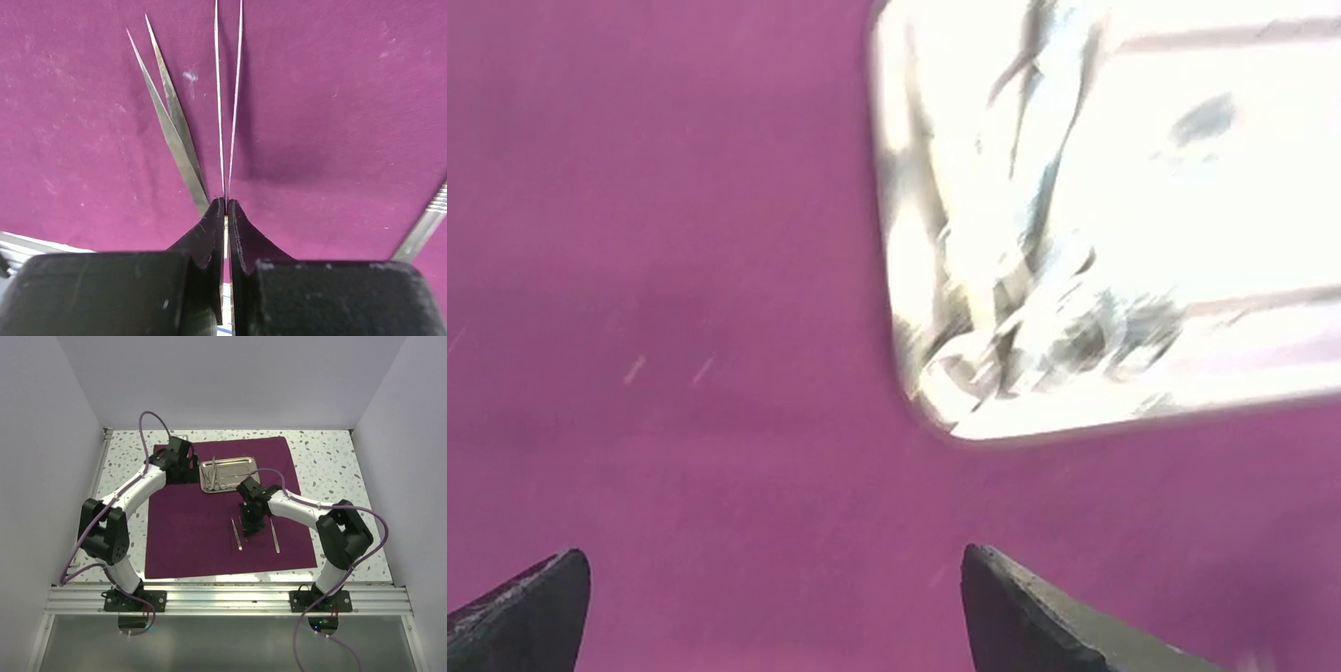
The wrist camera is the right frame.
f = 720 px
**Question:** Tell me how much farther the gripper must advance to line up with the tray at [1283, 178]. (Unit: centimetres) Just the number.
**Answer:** 15.6

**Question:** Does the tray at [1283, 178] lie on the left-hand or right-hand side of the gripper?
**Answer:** right

